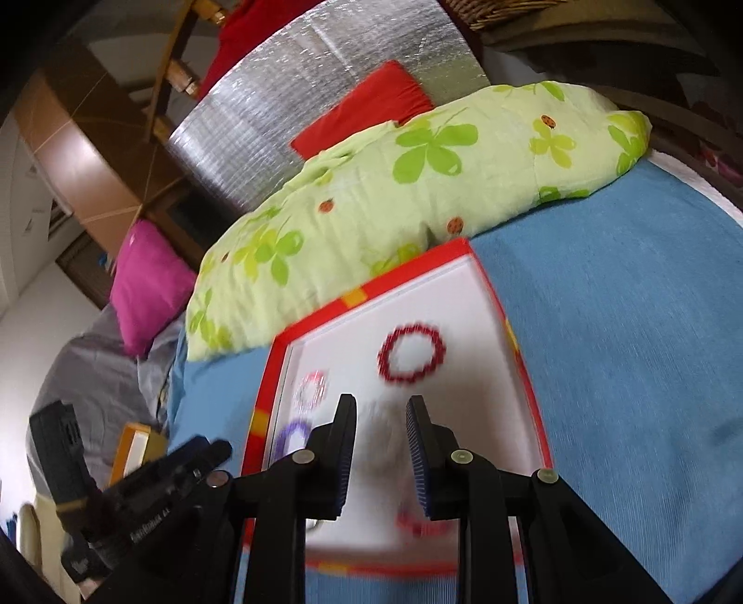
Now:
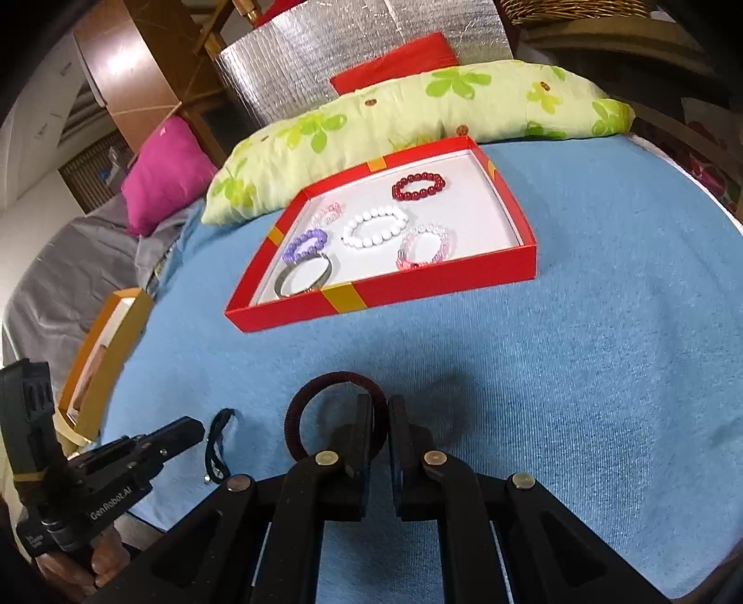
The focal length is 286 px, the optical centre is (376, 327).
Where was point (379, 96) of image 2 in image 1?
[335, 194]
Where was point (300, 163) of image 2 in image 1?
[266, 300]
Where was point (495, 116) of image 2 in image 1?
[496, 194]
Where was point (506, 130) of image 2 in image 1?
[514, 209]
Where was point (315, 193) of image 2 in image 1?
[292, 338]
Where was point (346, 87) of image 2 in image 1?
[310, 149]
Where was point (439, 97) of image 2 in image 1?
[413, 182]
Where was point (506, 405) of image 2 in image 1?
out of view
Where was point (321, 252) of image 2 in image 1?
hidden
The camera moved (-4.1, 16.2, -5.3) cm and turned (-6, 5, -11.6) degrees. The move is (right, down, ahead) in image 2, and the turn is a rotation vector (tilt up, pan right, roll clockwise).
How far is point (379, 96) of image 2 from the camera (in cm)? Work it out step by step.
Same point in image 1: (335, 194)
Lens distortion: too large to triangulate
Estimated depth: about 33.4 cm
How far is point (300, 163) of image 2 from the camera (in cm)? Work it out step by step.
Same point in image 1: (266, 300)
Lens distortion: too large to triangulate
Estimated depth: about 40.2 cm
